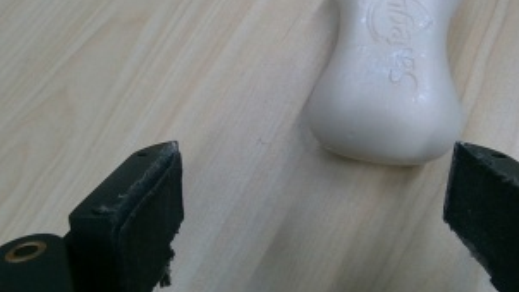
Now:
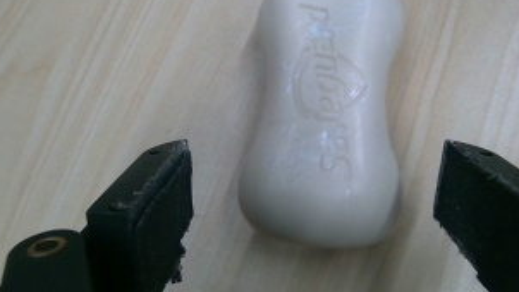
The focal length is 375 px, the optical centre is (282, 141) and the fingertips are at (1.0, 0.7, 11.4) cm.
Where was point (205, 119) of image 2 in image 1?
[277, 65]
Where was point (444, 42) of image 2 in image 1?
[499, 12]
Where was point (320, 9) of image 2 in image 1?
out of view
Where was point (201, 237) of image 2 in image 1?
[266, 162]
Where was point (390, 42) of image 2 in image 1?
out of view
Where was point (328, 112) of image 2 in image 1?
[398, 39]
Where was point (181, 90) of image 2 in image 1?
[257, 42]
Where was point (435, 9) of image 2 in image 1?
out of view
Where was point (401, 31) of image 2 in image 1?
out of view
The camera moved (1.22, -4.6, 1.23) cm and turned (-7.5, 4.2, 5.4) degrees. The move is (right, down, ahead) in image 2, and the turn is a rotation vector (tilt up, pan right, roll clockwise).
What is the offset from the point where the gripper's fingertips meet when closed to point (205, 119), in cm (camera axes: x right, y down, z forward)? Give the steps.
In image 1: (277, 65)
Lens distortion: small
Corrected for the turn = (277, 65) rotated by (7.5, -4.2, -5.4) degrees = (239, 14)
Disparity in y = 14 - 119 = -105 px
Pixels from centre = 14 - 141 = -127 px
Depth = (focal length * move down - pixels from centre * move ahead) / disparity = (375 * (-4.6) - (-127) * 1.23) / (-105) = (-1725 - (-156.21)) / (-105) = -1568.79 / (-105) = 14.9 cm
Right of the camera = (x - centre x) * depth / focal length = (205 - 282) * 14.9 / 375 = -3.1 cm
Down from the camera = (y - centre y) * depth / focal length = (119 - 141) * 14.9 / 375 = -0.9 cm
From the fingertips = (right, down, depth) - fingertips = (-3.1, -0.9, 14.9) - (1.0, 0.7, 11.4) = (-4.1, -1.6, 3.5) cm
Would the fingertips close on that exact spot? no
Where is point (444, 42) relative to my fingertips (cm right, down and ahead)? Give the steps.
In image 1: (499, 12)
Lens distortion: small
Corrected for the turn = (499, 12) rotated by (7.5, -4.2, -5.4) degrees = (460, -59)
Disparity in y = -59 - 42 = -101 px
Pixels from centre = -59 - 141 = -200 px
Depth = (focal length * move down - pixels from centre * move ahead) / disparity = (375 * (-4.6) - (-200) * 1.23) / (-101) = (-1725 - (-246)) / (-101) = -1479 / (-101) = 14.6 cm
Right of the camera = (x - centre x) * depth / focal length = (444 - 282) * 14.6 / 375 = 6.3 cm
Down from the camera = (y - centre y) * depth / focal length = (42 - 141) * 14.6 / 375 = -3.9 cm
From the fingertips = (right, down, depth) - fingertips = (6.3, -3.9, 14.6) - (1.0, 0.7, 11.4) = (5.3, -4.6, 3.2) cm
Would the fingertips close on that exact spot? no
